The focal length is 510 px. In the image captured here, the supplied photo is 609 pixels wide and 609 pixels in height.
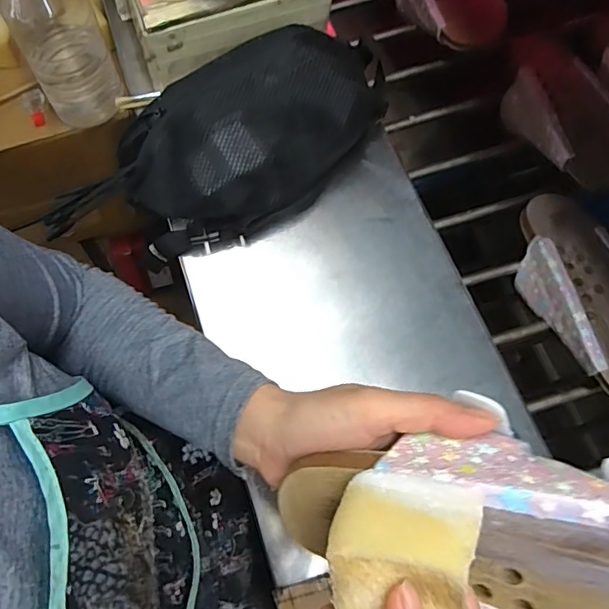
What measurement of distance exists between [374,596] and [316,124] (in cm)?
35.2

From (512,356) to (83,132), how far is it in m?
0.678

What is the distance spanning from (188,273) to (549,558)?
343 mm

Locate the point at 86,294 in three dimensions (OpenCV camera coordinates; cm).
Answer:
(-15.9, -0.8, 34.7)

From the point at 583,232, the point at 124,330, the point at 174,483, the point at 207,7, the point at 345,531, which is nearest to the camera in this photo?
the point at 345,531

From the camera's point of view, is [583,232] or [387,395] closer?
[387,395]

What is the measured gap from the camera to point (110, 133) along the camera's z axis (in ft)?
2.056

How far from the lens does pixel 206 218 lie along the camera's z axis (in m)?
0.465

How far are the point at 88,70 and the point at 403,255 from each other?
40.4 centimetres

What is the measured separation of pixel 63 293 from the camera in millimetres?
318

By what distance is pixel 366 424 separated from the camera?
0.257m

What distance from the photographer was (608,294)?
514 mm

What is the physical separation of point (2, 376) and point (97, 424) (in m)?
0.061

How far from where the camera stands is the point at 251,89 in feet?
1.457

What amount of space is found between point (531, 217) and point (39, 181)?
0.588 meters

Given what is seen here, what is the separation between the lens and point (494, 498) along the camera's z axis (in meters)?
0.232

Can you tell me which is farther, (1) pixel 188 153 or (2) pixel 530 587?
(1) pixel 188 153

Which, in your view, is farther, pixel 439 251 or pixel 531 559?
pixel 439 251

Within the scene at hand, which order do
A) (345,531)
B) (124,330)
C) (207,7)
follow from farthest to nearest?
(207,7)
(124,330)
(345,531)

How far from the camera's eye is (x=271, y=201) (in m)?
0.468

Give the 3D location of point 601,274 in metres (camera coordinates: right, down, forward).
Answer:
(0.261, -0.029, 0.522)

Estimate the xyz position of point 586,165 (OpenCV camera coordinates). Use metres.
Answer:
(0.282, -0.146, 0.590)

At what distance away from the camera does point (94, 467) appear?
0.726 ft
